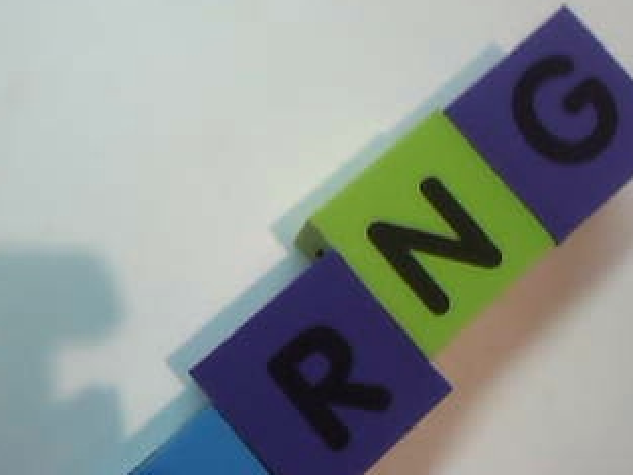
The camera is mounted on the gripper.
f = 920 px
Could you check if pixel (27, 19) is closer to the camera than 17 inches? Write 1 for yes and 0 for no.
1
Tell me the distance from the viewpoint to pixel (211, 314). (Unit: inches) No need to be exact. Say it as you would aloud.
Twelve inches.
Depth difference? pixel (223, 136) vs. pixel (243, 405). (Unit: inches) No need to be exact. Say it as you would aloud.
Two inches.
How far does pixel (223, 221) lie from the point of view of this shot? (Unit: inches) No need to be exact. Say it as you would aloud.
Twelve inches.
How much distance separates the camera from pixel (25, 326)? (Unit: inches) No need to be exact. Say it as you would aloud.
Eleven inches.
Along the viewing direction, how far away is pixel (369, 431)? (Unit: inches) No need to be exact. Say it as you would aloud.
Ten inches.
